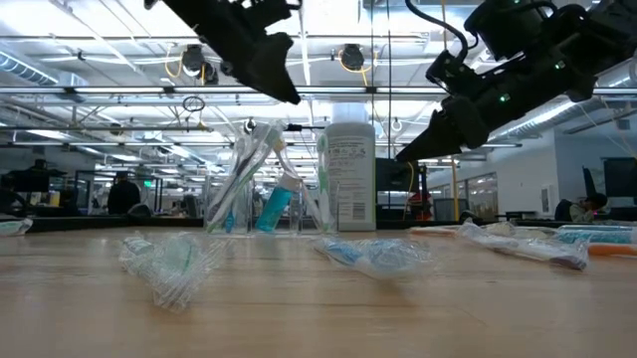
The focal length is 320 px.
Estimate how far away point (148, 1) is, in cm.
35.3
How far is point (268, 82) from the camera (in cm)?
41.3
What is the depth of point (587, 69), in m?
0.364
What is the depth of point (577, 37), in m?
0.356
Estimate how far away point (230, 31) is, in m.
0.387
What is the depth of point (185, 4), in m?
0.364
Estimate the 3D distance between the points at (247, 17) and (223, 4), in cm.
3.0
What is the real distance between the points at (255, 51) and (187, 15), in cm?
9.6
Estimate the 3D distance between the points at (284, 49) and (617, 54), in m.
0.358
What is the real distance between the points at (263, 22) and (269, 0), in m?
0.027
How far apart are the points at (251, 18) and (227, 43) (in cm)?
4.2
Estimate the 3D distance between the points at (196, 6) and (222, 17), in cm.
2.9
